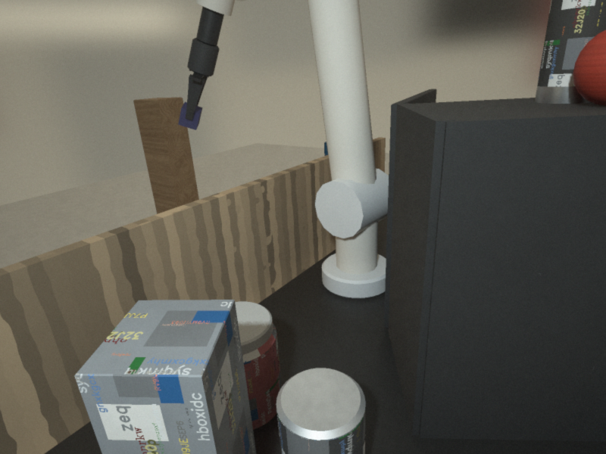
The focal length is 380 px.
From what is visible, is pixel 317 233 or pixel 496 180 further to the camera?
pixel 317 233

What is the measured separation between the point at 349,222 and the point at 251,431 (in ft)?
1.155

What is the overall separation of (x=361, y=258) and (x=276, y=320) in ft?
0.577

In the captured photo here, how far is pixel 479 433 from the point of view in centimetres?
38.8

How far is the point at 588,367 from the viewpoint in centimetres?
34.8

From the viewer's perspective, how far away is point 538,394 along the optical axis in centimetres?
36.4

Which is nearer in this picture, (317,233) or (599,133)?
(599,133)

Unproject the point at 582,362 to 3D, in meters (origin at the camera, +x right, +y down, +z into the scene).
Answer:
(0.256, 0.125, 0.347)

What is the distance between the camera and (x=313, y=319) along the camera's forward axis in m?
0.596

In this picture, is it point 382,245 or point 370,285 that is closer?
point 370,285

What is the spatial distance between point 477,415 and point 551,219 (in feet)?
0.697

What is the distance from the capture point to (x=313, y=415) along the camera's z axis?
0.974 feet

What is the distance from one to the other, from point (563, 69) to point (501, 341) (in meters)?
0.252

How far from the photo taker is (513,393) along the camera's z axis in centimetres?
36.5

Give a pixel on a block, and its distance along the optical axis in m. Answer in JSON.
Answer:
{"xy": [195, 118], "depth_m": 0.875}

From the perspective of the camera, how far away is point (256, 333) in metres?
0.384

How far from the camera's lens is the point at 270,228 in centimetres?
69.8

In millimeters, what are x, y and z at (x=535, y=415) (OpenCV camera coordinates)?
(230, 187, 374)
